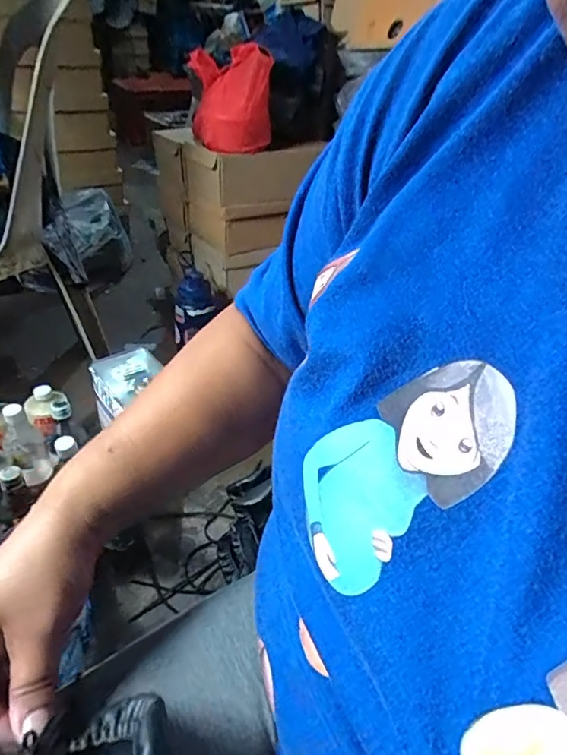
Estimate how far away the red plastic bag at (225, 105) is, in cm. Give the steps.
Edge pixels: (241, 43), (241, 154)
Physical size ≈ 22.5 cm
Size in pixels = 154 - 43 = 111 px
Focal length ≈ 510 px
Distance = focal length × physical size / size in pixels = 510 × 22.5 / 111 = 103.4 cm
